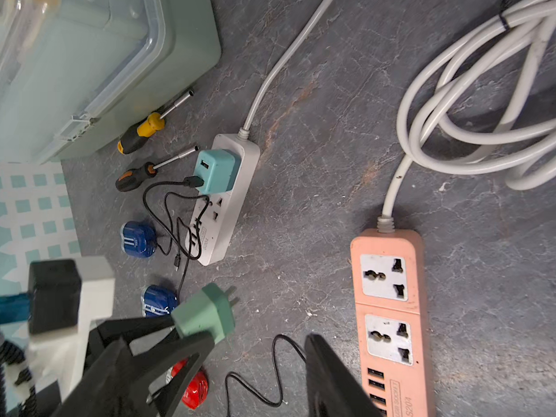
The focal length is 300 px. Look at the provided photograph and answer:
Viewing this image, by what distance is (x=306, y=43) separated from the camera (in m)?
0.316

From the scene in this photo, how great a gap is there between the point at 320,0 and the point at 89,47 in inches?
9.06

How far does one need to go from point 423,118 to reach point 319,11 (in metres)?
0.126

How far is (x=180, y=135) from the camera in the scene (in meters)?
0.429

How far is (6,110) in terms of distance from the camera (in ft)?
0.986

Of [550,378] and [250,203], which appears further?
[250,203]

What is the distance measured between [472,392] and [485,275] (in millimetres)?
92

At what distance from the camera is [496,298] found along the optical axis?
27.2 centimetres

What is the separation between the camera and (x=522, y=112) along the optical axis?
246 millimetres

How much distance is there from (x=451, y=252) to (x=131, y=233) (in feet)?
1.411

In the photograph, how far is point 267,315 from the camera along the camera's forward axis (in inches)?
15.16

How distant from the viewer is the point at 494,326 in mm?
275

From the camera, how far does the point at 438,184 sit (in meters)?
0.279

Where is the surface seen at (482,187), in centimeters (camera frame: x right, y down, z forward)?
(14.7, -1.5, 26.5)

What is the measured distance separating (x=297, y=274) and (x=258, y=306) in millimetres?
74

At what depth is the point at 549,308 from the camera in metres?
0.258

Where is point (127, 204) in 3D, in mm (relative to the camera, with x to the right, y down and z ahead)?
(-287, -7, 527)

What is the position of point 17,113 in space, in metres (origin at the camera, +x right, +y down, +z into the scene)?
(-0.324, -0.110, 0.314)

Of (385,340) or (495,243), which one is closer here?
(495,243)

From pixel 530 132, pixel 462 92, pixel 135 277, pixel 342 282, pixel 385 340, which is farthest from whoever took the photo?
pixel 135 277

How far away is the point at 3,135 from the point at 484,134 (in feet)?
1.747

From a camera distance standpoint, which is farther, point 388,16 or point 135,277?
point 135,277

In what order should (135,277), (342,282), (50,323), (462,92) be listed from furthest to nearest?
1. (135,277)
2. (342,282)
3. (462,92)
4. (50,323)
